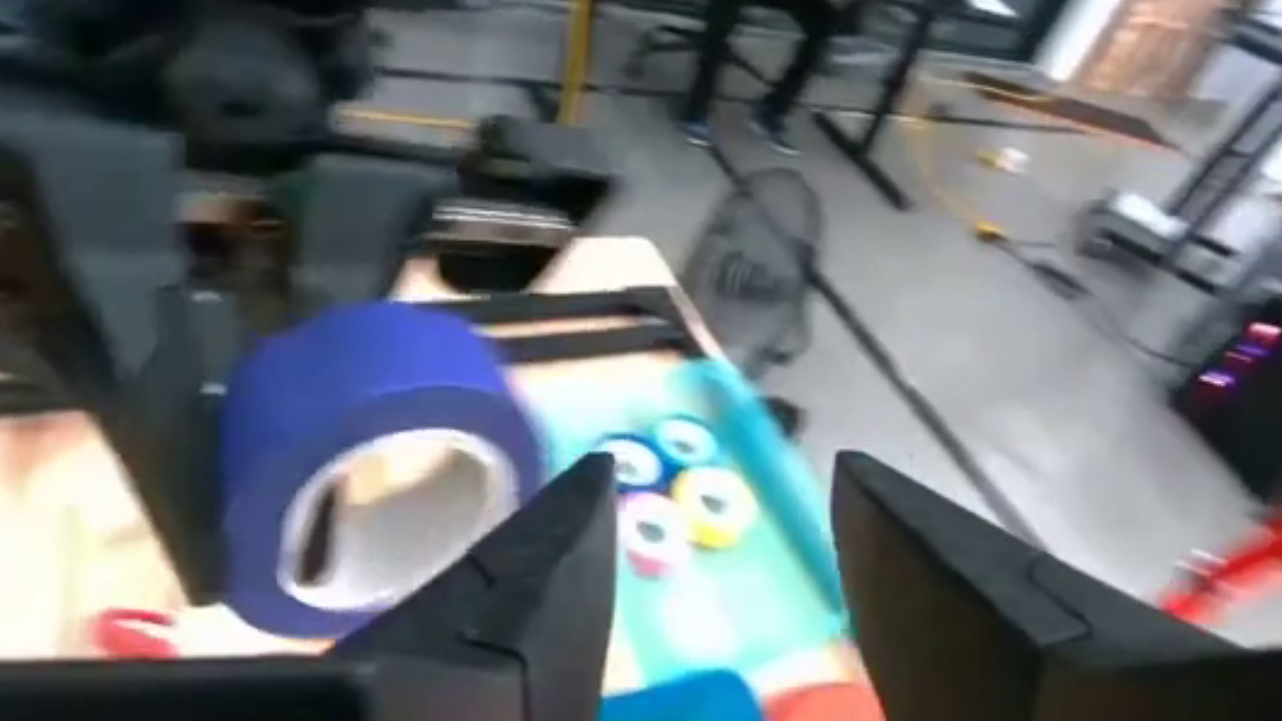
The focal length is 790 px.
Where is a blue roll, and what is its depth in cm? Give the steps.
Position in the image: (384, 370)
Opposite edges: (225, 526), (505, 386)
Size in the image = √((505 − 225)² + (526 − 386)²) = 313 px
Physical size ≈ 4.8 cm
Distance = focal length × physical size ÷ size in the image = 790 × 4.8 ÷ 313 = 12.1 cm
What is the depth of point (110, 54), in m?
0.144
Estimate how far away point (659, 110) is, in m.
3.294
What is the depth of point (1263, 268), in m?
2.675
